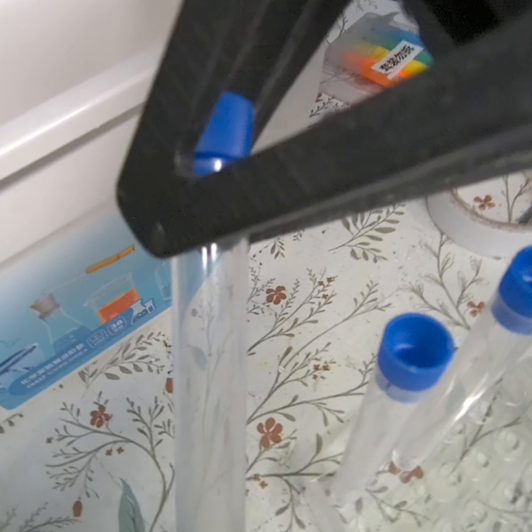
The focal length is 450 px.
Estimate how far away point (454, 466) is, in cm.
24.1
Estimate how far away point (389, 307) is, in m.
0.292
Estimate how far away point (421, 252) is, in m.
0.310
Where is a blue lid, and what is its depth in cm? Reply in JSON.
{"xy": [418, 348], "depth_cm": 10.5}
